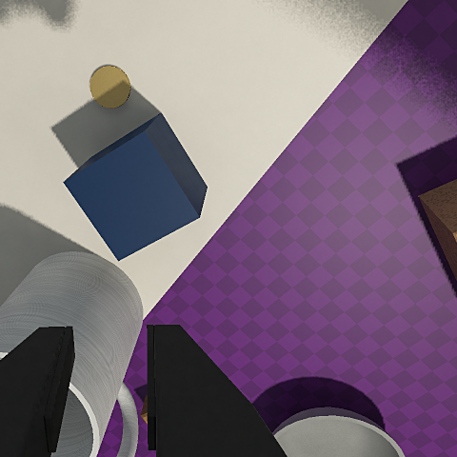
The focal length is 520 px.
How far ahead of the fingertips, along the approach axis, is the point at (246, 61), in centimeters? 18.2
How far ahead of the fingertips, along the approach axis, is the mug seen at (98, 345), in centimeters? 11.9
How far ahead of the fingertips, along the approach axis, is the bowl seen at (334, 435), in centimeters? 16.3
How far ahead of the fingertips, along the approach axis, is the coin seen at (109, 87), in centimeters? 19.4
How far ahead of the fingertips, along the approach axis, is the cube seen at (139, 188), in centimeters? 14.0
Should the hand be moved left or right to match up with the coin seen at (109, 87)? left
